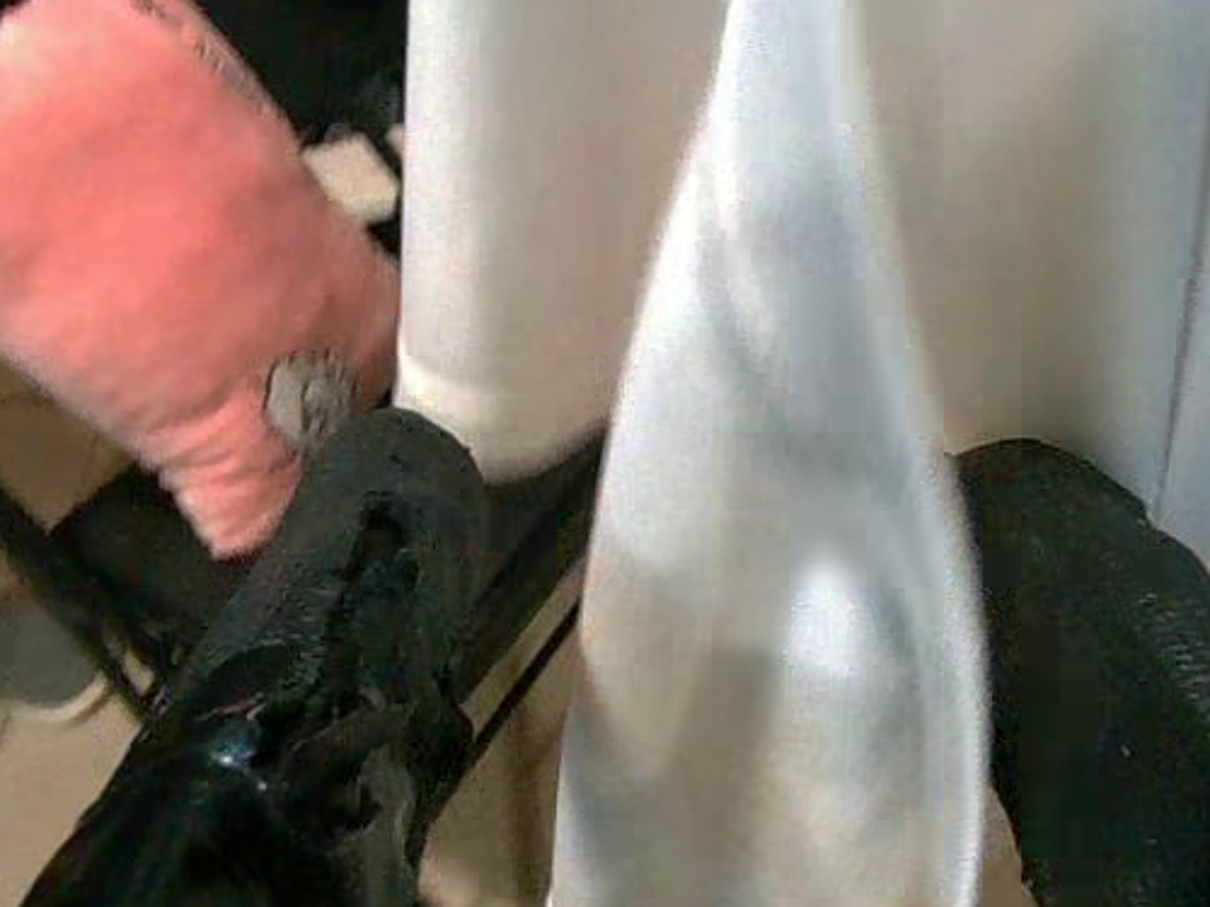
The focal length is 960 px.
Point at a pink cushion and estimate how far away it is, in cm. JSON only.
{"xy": [88, 189], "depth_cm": 58.3}
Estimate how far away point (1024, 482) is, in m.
0.083
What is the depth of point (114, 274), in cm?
59.1
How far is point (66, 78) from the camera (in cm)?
59.9
